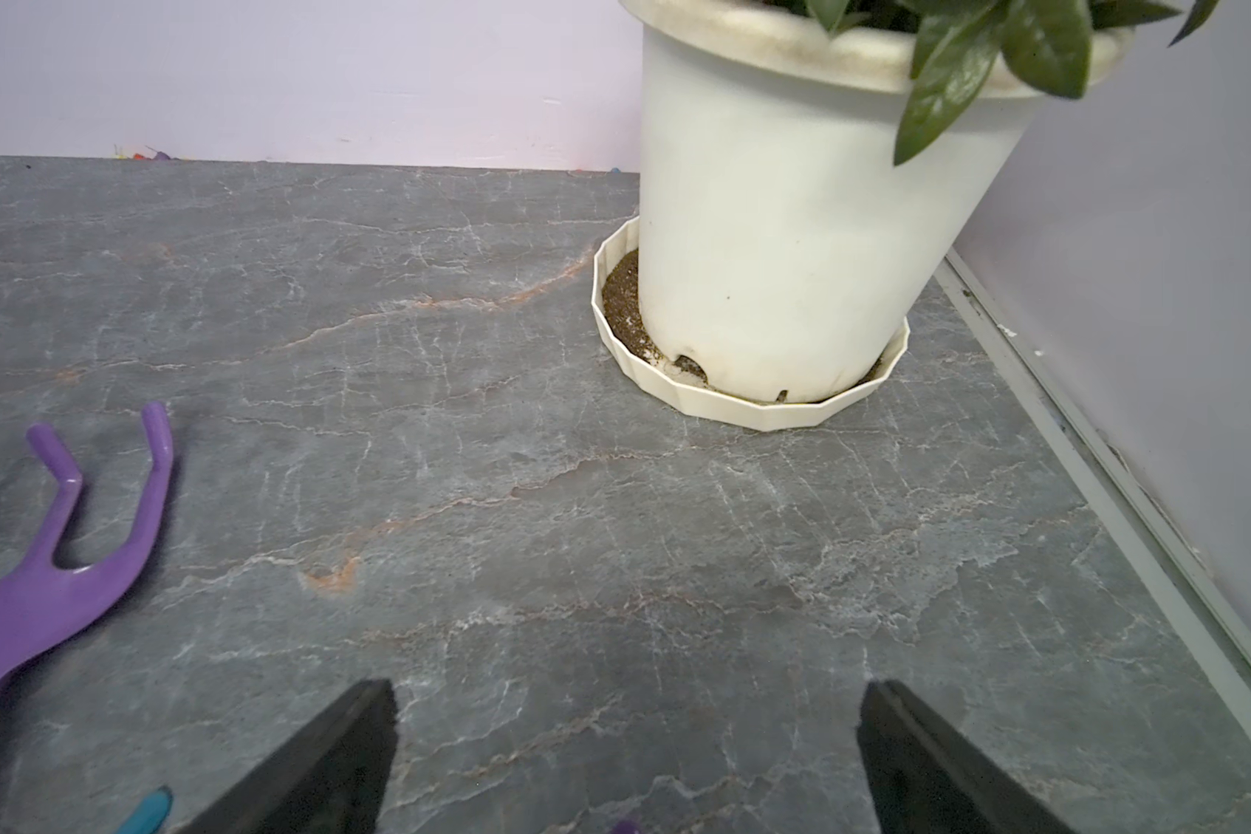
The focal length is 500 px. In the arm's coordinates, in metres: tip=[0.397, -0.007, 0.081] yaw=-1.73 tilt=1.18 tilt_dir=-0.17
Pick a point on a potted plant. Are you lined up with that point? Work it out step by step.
Potted plant: pixel (776, 216)
Going straight down, the gripper lands at: (617, 779)
Offset right in the picture ≈ 0.048 m
Offset up in the picture ≈ 0.133 m
Picture right, in the arm's axes = (cos(yaw), sin(yaw)) = (cos(-1.73), sin(-1.73)) = (-0.159, -0.987)
Picture up, in the arm's axes = (-sin(yaw), cos(yaw)) = (0.987, -0.159)
Move = offset right × picture right + offset up × picture up = 0.048 × (-0.159, -0.987) + 0.133 × (0.987, -0.159) = (0.124, -0.069) m
Goal = tip + move = (0.397, -0.007) + (0.124, -0.069) = (0.521, -0.076) m
Distance to move = √(0.124² + (-0.069)²) = 0.142 m
Lined up (within 0.02 m)? 0.142 ≥ 0.02, so no
